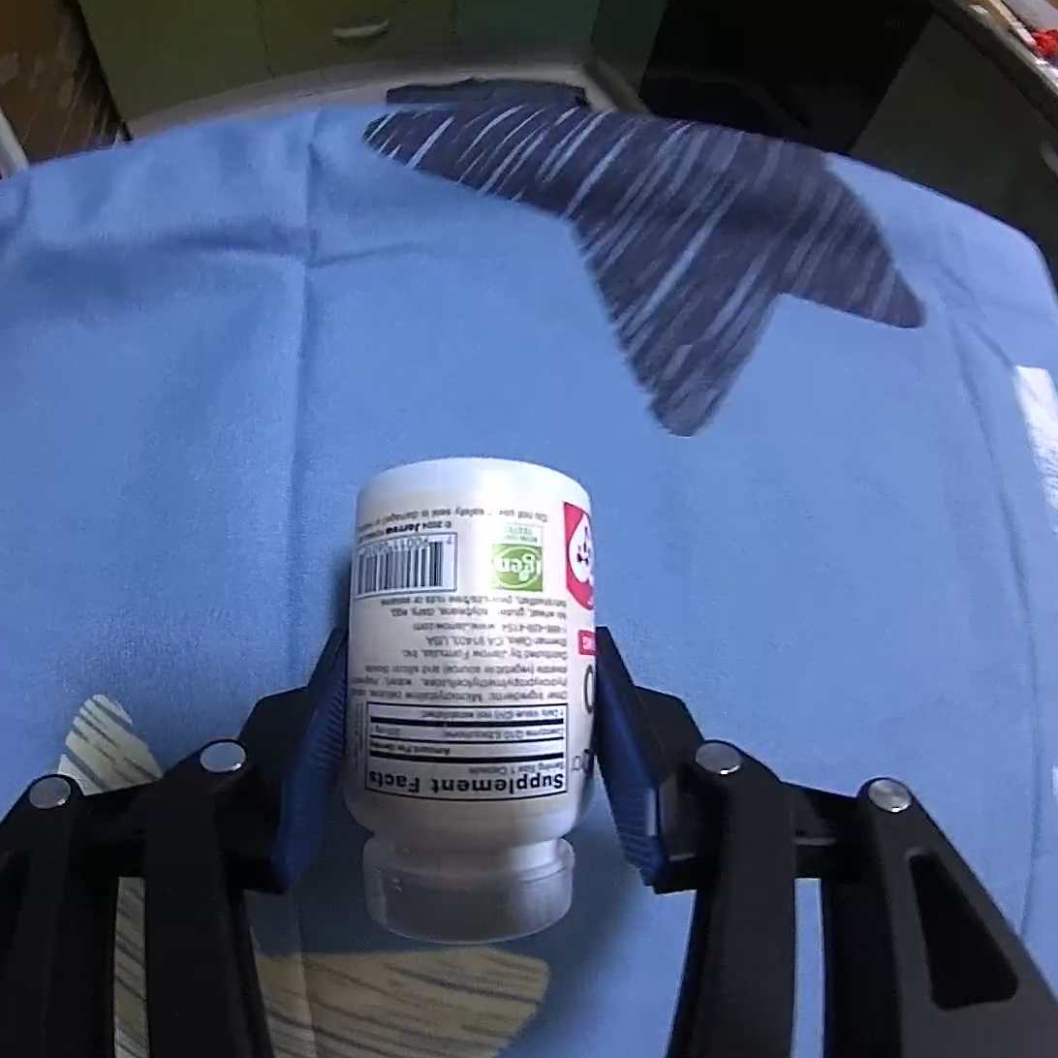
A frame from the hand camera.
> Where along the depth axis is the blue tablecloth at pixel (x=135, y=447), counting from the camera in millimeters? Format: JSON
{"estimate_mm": 156}
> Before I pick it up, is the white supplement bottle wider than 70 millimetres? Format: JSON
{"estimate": false}
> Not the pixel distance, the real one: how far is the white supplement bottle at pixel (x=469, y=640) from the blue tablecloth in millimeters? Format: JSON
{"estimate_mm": 123}
